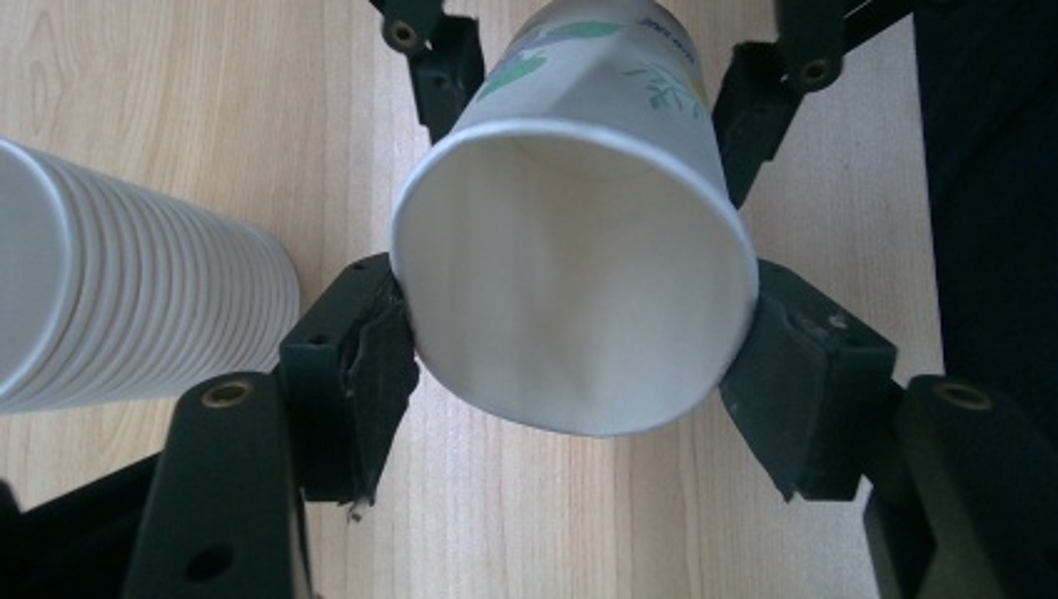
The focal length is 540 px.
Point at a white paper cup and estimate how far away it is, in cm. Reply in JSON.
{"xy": [575, 263], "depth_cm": 10.6}
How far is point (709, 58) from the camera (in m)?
0.208
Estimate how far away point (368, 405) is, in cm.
7.6
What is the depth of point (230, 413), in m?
0.062
